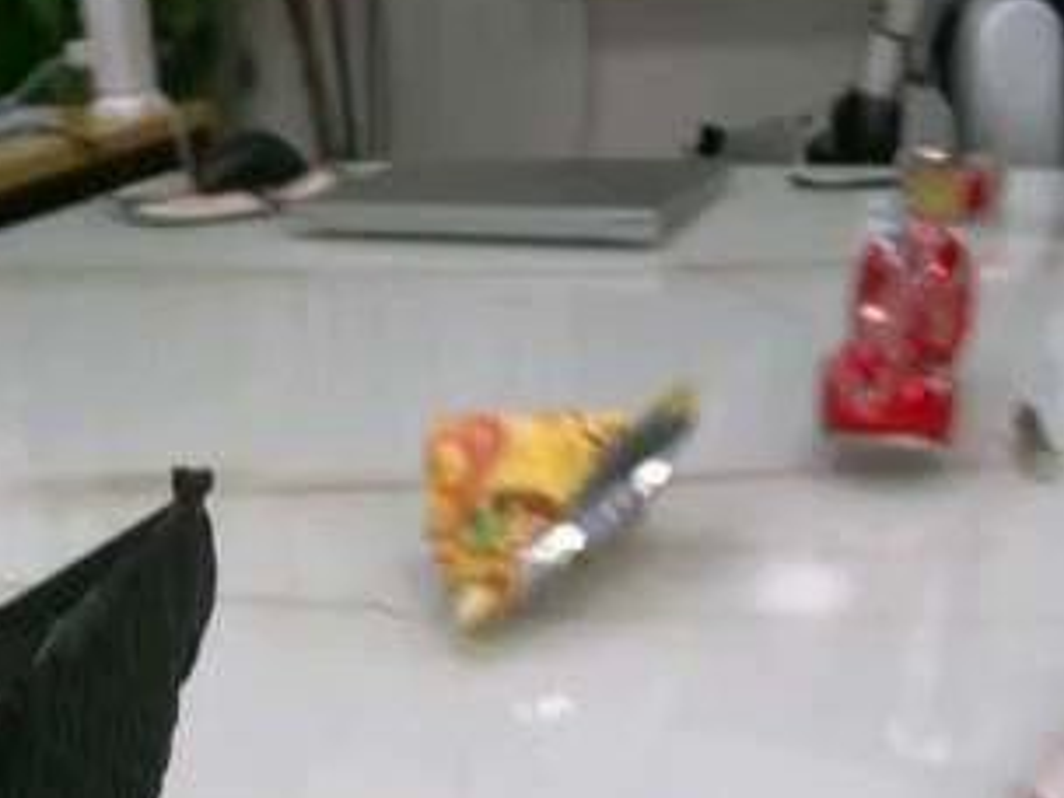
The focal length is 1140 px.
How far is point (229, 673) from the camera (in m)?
0.378
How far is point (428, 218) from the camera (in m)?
0.841
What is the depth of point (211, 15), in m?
2.994
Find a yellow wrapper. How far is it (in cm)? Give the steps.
Position in the image: (505, 474)
Edges: (429, 445), (550, 523)
Apparent size = √((550 - 429)² + (523 - 445)²) = 144 px
True size ≈ 4.9 cm
Depth = focal length · true size / apparent size = 1140 · 4.9 / 144 = 38.8 cm
